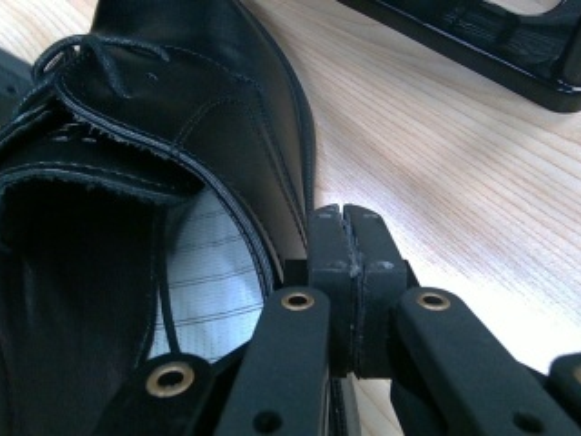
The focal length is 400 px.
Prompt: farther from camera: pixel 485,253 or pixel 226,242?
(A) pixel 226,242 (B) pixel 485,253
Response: (A) pixel 226,242

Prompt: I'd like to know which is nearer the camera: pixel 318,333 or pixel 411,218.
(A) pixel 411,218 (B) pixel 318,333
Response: (B) pixel 318,333

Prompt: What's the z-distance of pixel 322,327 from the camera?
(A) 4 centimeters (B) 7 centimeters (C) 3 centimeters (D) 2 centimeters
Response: (B) 7 centimeters

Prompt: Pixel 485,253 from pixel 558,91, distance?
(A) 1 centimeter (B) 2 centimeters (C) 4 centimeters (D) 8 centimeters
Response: (D) 8 centimeters

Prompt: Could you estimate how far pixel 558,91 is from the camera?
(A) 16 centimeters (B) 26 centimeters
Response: (A) 16 centimeters

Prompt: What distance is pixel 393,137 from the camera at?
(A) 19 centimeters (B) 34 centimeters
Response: (A) 19 centimeters

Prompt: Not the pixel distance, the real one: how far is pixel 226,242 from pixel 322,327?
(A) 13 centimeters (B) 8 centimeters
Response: (A) 13 centimeters

